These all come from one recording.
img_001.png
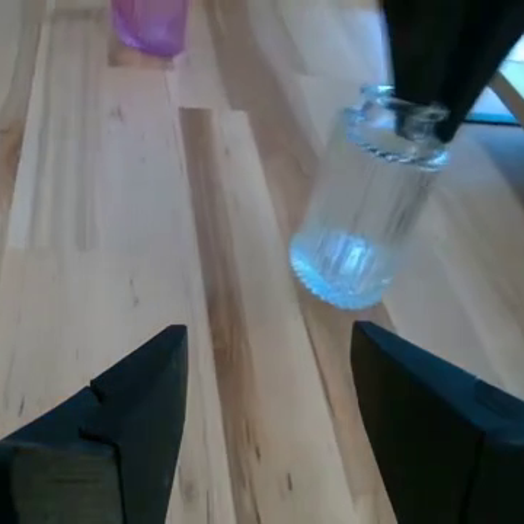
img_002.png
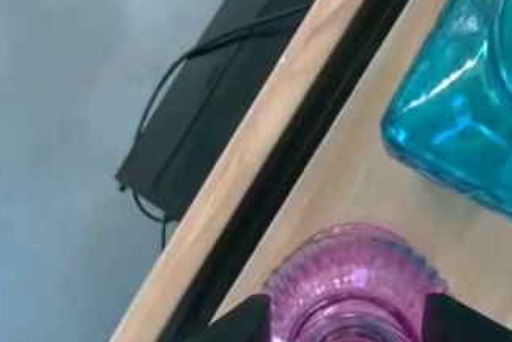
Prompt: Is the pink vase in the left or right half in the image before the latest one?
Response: Left.

